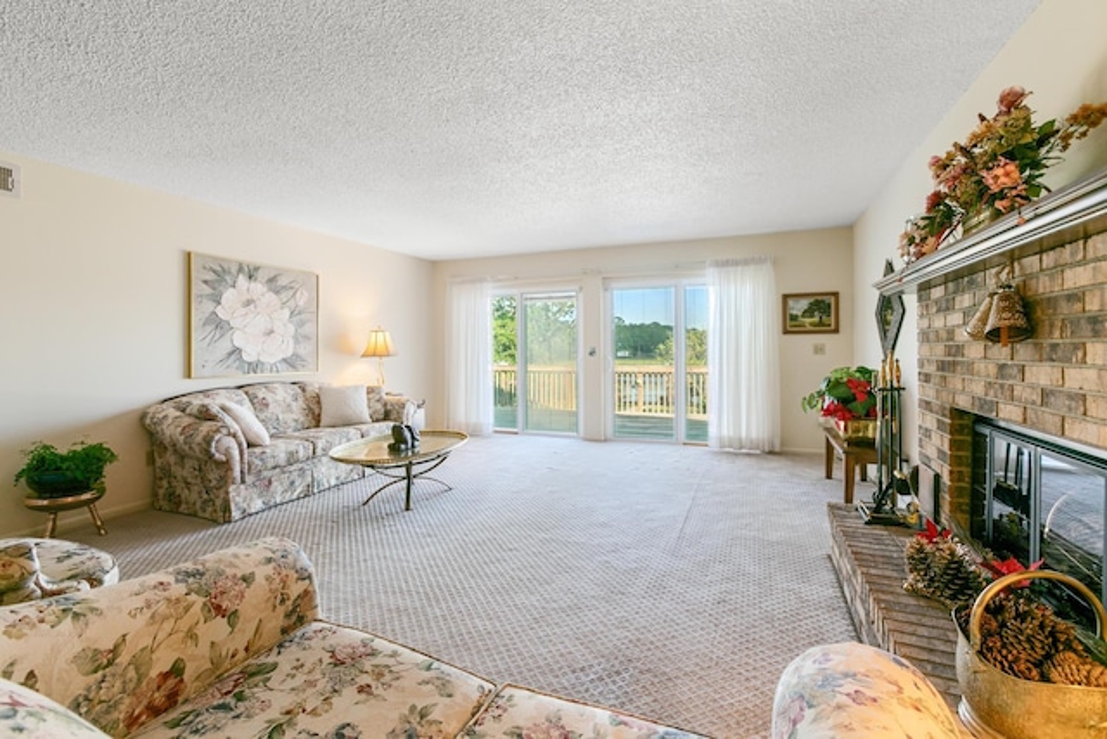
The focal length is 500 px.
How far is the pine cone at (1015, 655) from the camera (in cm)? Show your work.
Edges: (981, 648), (1041, 666)
Actual size ~ 13.1 cm
Size in the image = sqrt((1041 - 981)**2 + (666 - 648)**2) = 63 px
Depth = focal length * actual size / size in the image = 500 * 13.1 / 63 = 104.0 cm
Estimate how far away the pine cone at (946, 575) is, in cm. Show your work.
Edges: (906, 576), (988, 576)
Actual size ~ 26.8 cm
Size in the image = 988 - 906 = 82 px
Depth = focal length * actual size / size in the image = 500 * 26.8 / 82 = 163.4 cm
